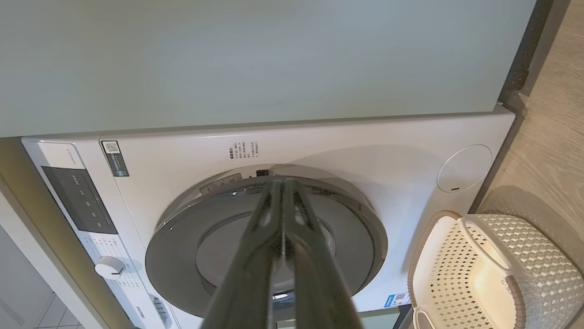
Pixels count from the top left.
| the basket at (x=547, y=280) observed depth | 38.7 cm |
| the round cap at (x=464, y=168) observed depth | 52.6 cm |
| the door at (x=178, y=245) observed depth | 50.6 cm |
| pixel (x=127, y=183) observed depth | 43.2 cm |
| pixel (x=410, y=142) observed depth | 47.0 cm |
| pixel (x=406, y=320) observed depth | 91.9 cm |
